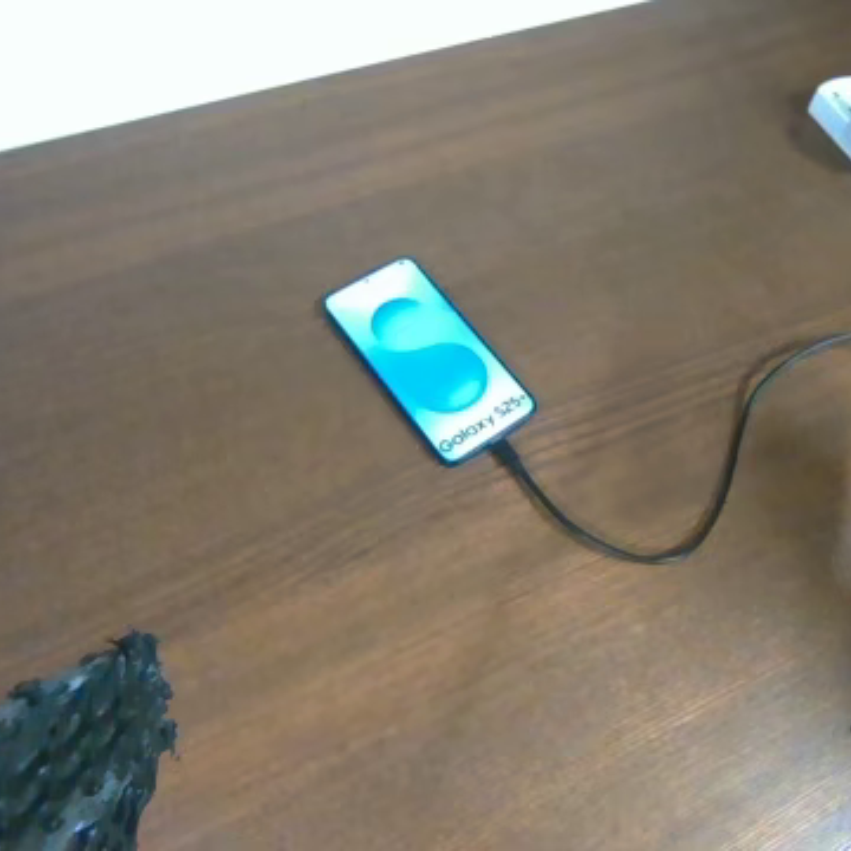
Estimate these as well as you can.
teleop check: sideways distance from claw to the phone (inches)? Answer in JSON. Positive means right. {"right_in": -1.8}
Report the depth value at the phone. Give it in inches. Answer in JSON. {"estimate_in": 20.1}
